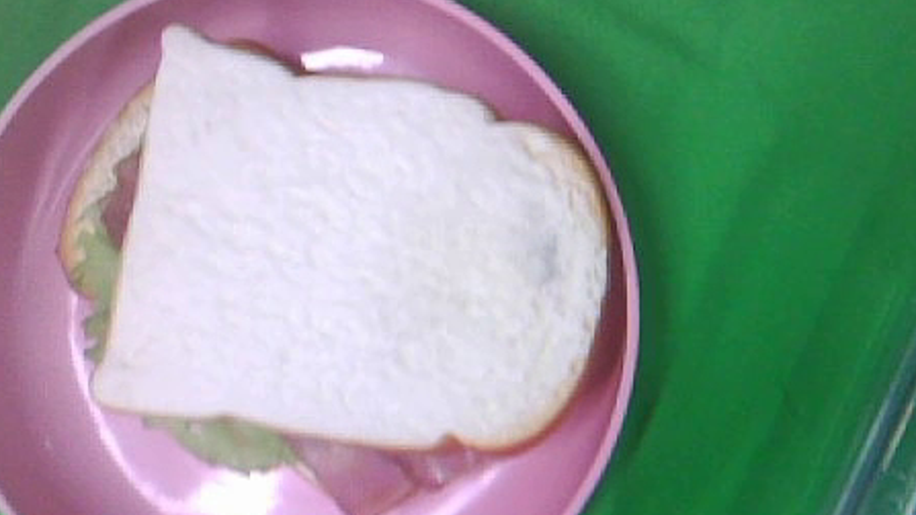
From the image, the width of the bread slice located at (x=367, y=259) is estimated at 130 mm.
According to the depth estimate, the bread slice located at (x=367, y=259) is 280 mm from the camera.
